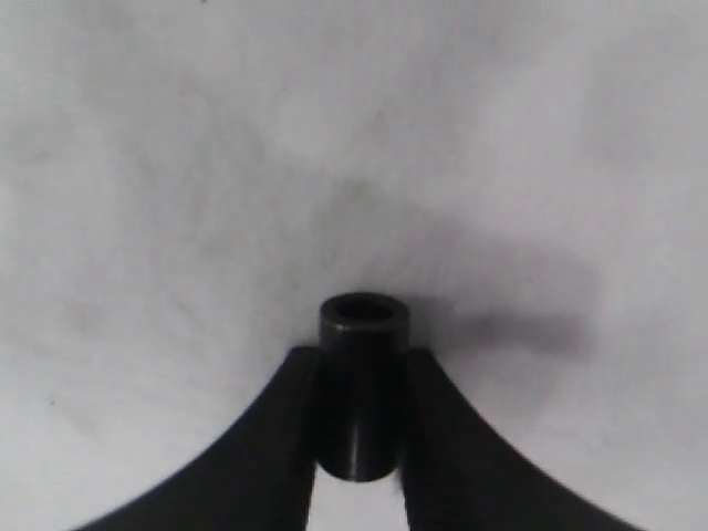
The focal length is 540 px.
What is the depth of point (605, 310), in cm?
11.0
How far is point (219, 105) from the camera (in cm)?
10.0
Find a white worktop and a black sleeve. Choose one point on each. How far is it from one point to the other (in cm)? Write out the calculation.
White worktop: pixel (165, 165), depth ≈ 10.4 cm
Black sleeve: pixel (362, 426), depth ≈ 10.5 cm
Gap in the image plane ≈ 6.2 cm
Depth gap = 10.5 − 10.4 = 0.1 cm
Straight-line distance = √(gap in the image plane² + depth gap²) = √(6.2² + 0.1²) = 6.2 cm
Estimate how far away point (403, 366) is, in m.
0.10
